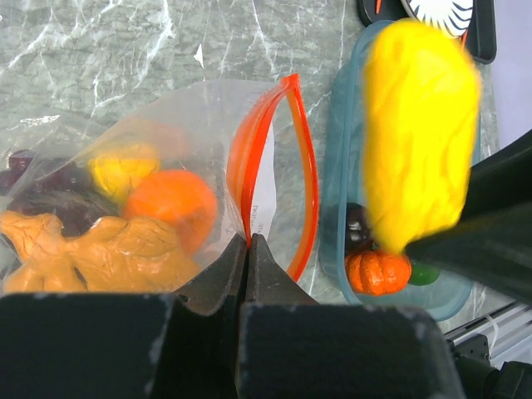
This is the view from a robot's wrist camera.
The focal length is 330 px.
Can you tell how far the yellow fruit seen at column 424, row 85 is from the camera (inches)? 5.1 in
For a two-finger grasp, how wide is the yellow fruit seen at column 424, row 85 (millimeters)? 47 mm
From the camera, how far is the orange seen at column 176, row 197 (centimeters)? 25.0 cm
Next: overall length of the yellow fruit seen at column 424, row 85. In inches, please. 3.9 in
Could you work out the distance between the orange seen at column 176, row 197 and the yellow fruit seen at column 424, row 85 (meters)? 0.184 m
